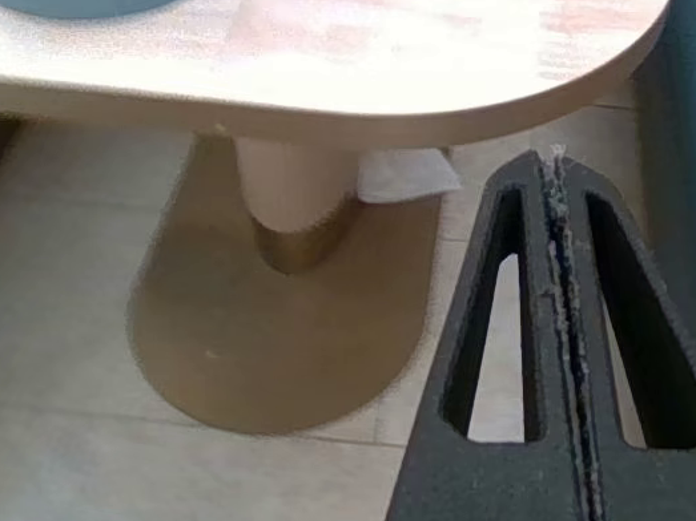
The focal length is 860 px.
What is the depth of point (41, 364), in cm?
105.4
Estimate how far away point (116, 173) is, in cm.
126.3
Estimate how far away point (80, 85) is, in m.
0.334
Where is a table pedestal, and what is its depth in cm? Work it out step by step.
Location: (272, 347)
Edge pixels: (142, 271), (424, 311)
Size in pixels = √((424 - 142)² + (311 - 271)²) = 285 px
True size ≈ 38.7 cm
Depth = focal length × true size / size in pixels = 860 × 38.7 / 285 = 116.8 cm
